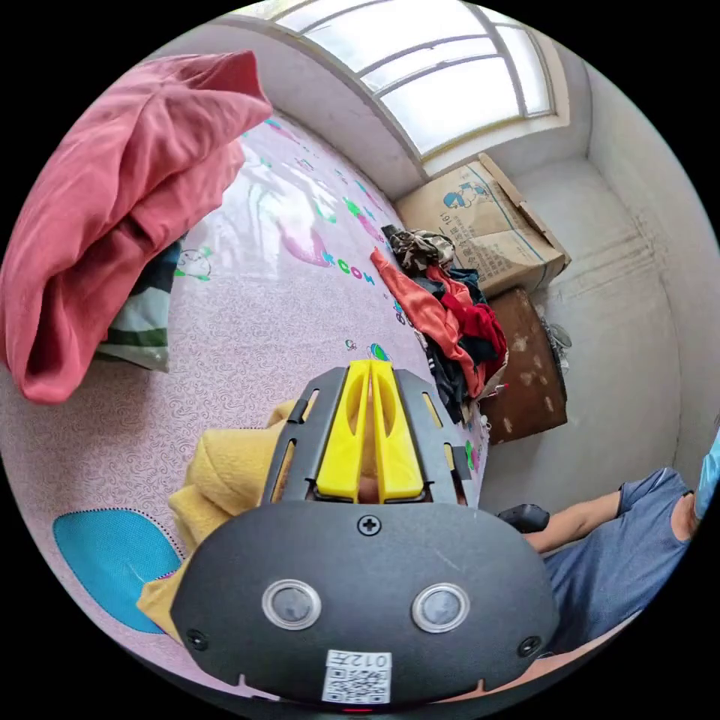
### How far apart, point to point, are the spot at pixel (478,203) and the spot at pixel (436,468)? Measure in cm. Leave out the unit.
183.2

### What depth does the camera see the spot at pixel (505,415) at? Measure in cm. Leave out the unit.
125.4

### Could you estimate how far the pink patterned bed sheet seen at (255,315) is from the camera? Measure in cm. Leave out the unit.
23.3

